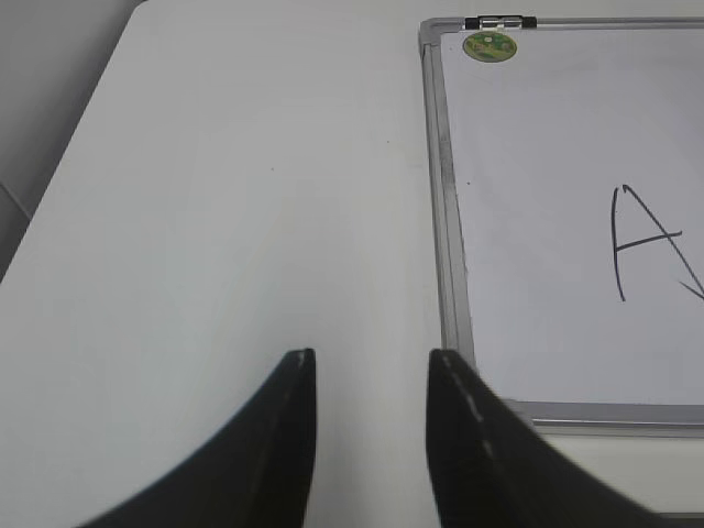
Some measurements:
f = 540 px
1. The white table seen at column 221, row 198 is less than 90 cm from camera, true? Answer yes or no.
yes
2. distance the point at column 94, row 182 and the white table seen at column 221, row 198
11.7 cm
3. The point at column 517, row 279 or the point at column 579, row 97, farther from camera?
the point at column 579, row 97
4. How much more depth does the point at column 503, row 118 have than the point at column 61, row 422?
15.9 cm
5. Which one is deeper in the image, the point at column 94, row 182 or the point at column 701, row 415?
the point at column 94, row 182
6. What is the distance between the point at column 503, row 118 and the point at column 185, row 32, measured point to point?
36.9 cm
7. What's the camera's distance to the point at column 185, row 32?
61.7 cm
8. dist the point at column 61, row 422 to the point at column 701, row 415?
39.3 cm
